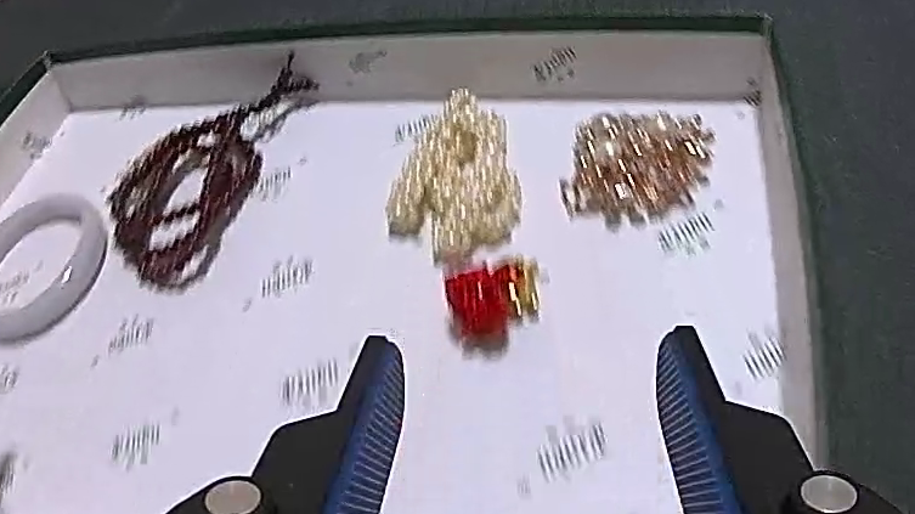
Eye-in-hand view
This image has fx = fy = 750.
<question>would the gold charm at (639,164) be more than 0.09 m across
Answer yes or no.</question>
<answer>No</answer>
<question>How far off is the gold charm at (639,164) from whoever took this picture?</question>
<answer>23.3 cm</answer>
